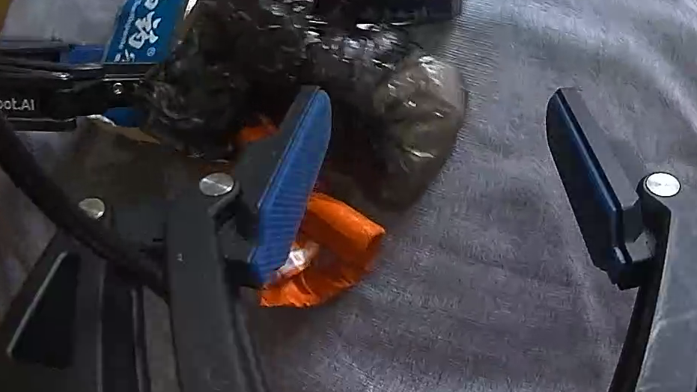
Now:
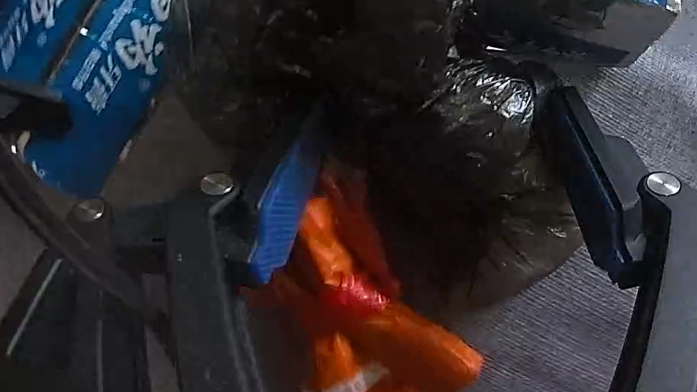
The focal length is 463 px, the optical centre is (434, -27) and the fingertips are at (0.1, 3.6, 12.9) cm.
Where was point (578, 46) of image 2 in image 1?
[416, 4]
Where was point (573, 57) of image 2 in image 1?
[422, 15]
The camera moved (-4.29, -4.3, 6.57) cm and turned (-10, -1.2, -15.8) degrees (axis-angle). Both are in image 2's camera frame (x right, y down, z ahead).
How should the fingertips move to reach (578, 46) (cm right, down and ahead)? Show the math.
Match in image 1: (416, 4)
Lens distortion: small
Without the rotation = (416, 4) rotated by (10, 1.2, 15.8) degrees = (429, -81)
Parallax in x = 429 - 578 = -149 px
Pixels from centre = 429 - 434 = -5 px
Depth = (focal length * move right - pixels from centre * move ahead) / parallax = (463 * (-4.29) - (-5) * 6.57) / (-149) = (-1986.27 - (-32.85)) / (-149) = -1953.42 / (-149) = 13.1 cm
Right of the camera ~ 4.3 cm
Down from the camera ~ 2.2 cm
From the fingertips = (right, down, depth) - fingertips = (4.3, 2.2, 13.1) - (0.1, 3.6, 12.9) = (4.2, -1.4, 0.2) cm
Between the fingers? maybe
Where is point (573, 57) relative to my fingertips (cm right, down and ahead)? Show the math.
Match in image 1: (422, 15)
Lens distortion: small
Without the rotation = (422, 15) rotated by (10, 1.2, 15.8) degrees = (432, -69)
Parallax in x = 432 - 573 = -141 px
Pixels from centre = 432 - 434 = -2 px
Depth = (focal length * move right - pixels from centre * move ahead) / parallax = (463 * (-4.29) - (-2) * 6.57) / (-141) = (-1986.27 - (-13.14)) / (-141) = -1973.13 / (-141) = 14.0 cm
Right of the camera ~ 4.4 cm
Down from the camera ~ 2.7 cm
From the fingertips = (right, down, depth) - fingertips = (4.4, 2.7, 14.0) - (0.1, 3.6, 12.9) = (4.3, -0.9, 1.1) cm
Between the fingers? maybe
